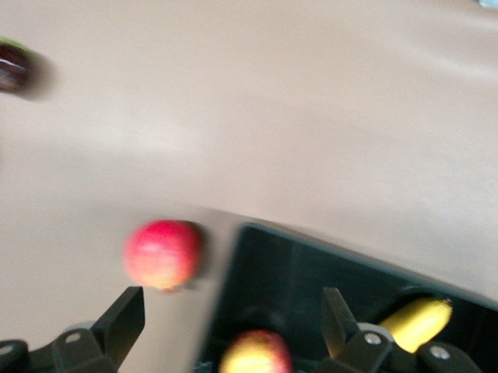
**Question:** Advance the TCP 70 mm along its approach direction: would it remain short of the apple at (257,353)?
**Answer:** Yes.

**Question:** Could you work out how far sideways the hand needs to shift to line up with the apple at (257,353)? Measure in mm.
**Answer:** 16 mm to the right.

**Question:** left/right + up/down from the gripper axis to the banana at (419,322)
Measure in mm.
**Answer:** 194 mm to the right; 97 mm down.

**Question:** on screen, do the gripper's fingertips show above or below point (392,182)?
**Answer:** Below.

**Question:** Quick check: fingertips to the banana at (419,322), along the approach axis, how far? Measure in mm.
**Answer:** 157 mm.

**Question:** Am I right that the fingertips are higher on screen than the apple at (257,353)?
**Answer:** Yes.

